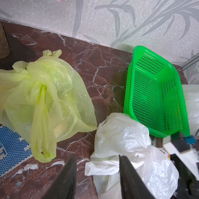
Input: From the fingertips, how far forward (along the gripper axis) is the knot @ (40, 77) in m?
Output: 0.115 m
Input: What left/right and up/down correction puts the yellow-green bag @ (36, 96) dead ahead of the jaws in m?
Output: Left: 0.103 m and up: 0.008 m
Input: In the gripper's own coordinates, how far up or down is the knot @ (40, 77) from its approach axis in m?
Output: Up: 0.035 m
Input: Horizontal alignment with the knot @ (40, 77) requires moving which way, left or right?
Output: Left
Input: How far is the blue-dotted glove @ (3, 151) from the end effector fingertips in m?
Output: 0.291 m
